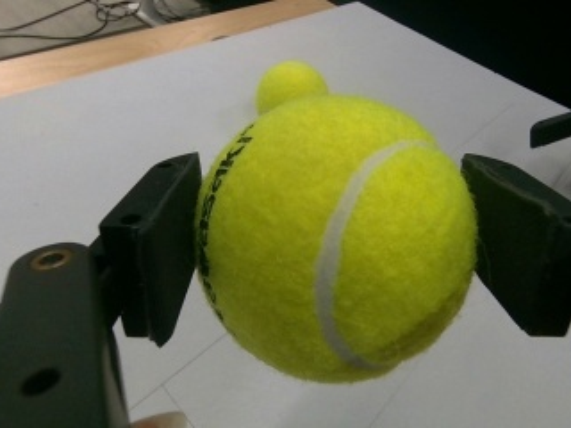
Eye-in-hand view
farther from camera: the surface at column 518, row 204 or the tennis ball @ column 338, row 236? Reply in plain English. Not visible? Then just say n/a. It would be the surface at column 518, row 204.
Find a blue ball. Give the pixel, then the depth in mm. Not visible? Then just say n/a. n/a
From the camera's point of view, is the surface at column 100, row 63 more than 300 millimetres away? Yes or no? Yes.
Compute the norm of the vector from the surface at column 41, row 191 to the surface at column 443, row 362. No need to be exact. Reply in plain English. That's roughly 300 millimetres.
